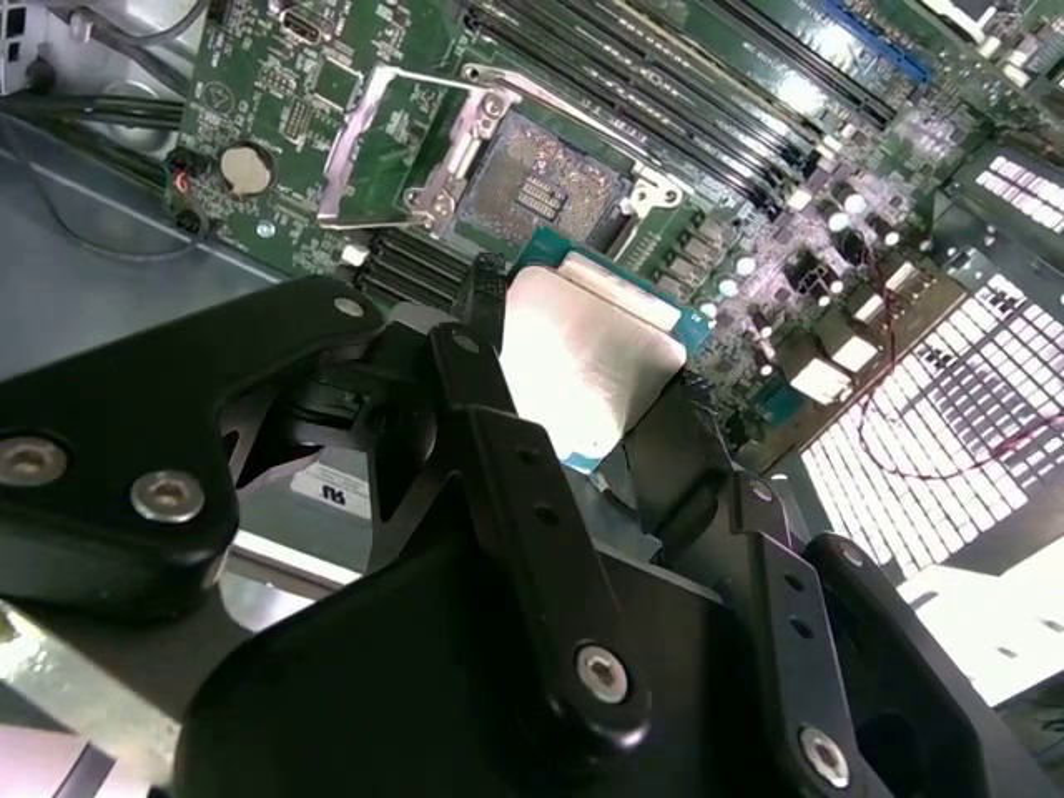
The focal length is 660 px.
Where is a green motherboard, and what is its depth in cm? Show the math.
Pixel: (752, 153)
Endpoints: (203, 208), (930, 208)
Apparent span = 930 - 203 = 727 px
True span ≈ 31.4 cm
Depth = focal length × true span / apparent span = 660 × 31.4 / 727 = 28.5 cm
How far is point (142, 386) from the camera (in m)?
0.071
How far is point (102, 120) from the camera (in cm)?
27.4
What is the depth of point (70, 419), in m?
0.063
